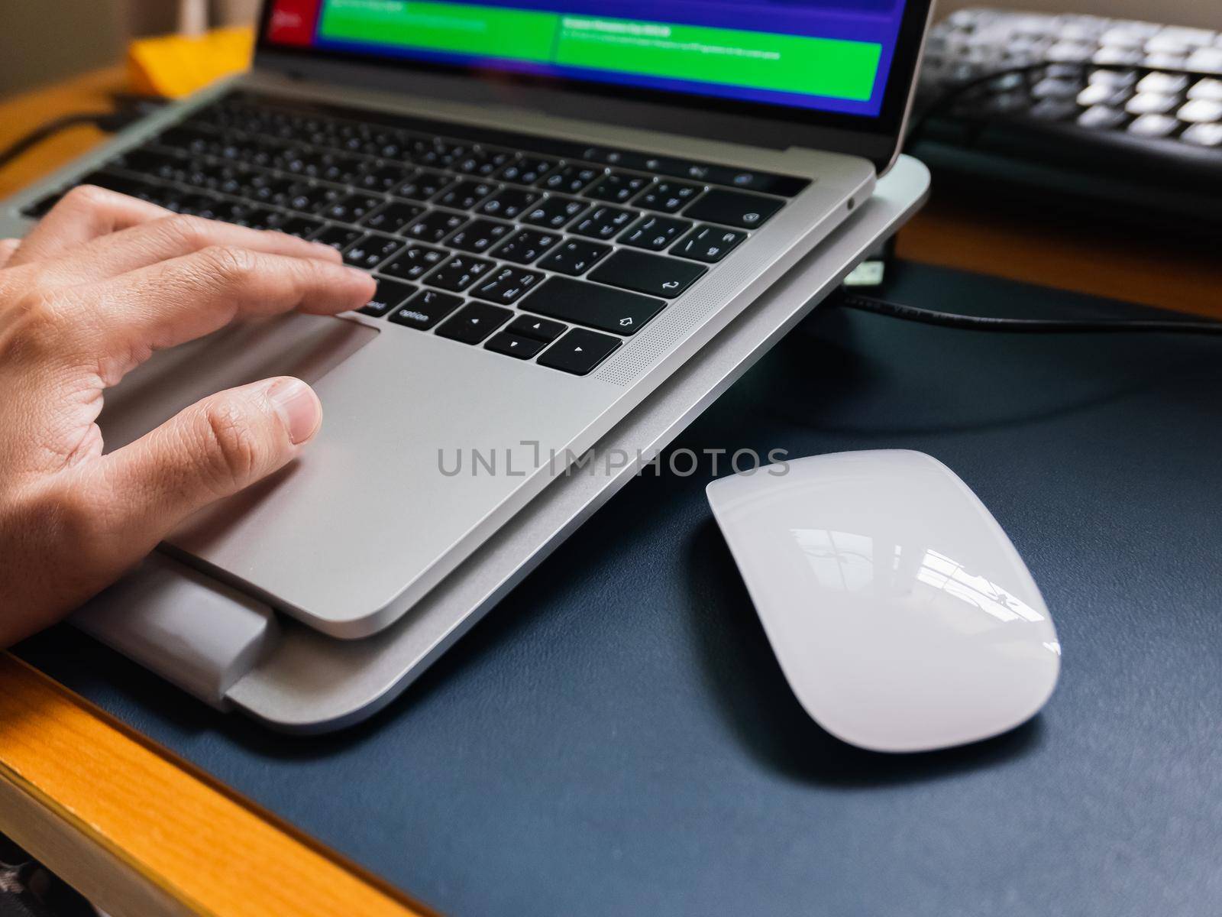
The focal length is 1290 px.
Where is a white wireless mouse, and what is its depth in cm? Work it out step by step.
Position in the image: (891, 599)
Edges: (735, 474), (1028, 717)
Size in the image = sqrt((1028 - 735)^2 + (717 - 474)^2) = 381 px
Physical size ≈ 8.7 cm
Depth = focal length * physical size / size in the image = 1290 * 8.7 / 381 = 29.5 cm
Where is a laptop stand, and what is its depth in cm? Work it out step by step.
Position in the image: (390, 658)
Edges: (195, 695), (928, 187)
Size in the image = sqrt((928 - 195)^2 + (695 - 187)^2) = 892 px
Physical size ≈ 21.2 cm
Depth = focal length * physical size / size in the image = 1290 * 21.2 / 892 = 30.7 cm
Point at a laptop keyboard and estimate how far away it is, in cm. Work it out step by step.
Position in the image: (464, 215)
Edges: (37, 203), (721, 258)
Size in the image = sqrt((721 - 37)^2 + (258 - 203)^2) = 686 px
Physical size ≈ 22.2 cm
Depth = focal length * physical size / size in the image = 1290 * 22.2 / 686 = 41.7 cm
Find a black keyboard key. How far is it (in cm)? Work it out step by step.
Position in the image: (592, 305)
Edges: (523, 299), (660, 311)
Size in the image = sqrt((660 - 523)^2 + (311 - 299)^2) = 138 px
Physical size ≈ 3.8 cm
Depth = focal length * physical size / size in the image = 1290 * 3.8 / 138 = 35.5 cm
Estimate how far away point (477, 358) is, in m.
0.35
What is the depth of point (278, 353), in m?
0.38
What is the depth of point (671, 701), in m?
0.30
